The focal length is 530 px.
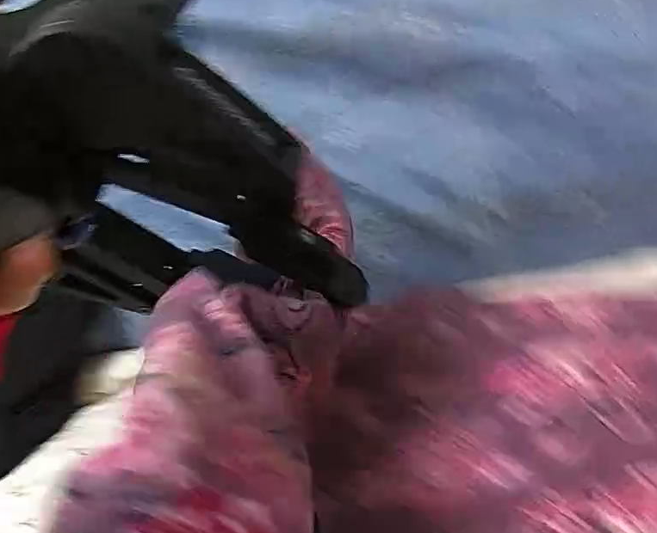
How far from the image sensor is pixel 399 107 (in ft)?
1.17

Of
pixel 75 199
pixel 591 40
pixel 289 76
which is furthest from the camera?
pixel 289 76

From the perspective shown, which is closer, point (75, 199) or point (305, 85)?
point (75, 199)

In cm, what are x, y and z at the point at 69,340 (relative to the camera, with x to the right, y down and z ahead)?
(-21.5, 5.6, 39.8)

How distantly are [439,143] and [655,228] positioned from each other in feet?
0.54

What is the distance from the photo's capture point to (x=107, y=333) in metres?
0.42

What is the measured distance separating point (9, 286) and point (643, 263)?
370 mm

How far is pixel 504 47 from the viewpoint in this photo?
330 mm

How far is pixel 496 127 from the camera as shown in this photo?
341mm

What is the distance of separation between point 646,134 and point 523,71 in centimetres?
9.4

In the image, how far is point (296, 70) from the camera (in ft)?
1.22

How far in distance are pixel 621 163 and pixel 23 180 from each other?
1.142 feet

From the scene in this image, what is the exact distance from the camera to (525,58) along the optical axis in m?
0.33

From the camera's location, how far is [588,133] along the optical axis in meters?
0.32

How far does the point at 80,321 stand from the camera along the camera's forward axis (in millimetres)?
404

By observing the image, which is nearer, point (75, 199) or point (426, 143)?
point (75, 199)

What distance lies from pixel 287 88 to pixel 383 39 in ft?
0.26

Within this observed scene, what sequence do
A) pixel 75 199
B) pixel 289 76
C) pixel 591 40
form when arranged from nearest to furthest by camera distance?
pixel 75 199, pixel 591 40, pixel 289 76

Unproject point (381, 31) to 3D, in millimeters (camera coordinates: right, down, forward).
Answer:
(41, -169, 349)

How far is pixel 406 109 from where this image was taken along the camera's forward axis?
357 millimetres

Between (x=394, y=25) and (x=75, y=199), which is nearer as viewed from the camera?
(x=75, y=199)

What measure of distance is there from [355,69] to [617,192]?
0.650 feet

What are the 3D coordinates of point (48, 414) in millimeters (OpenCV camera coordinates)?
(-234, 117, 384)
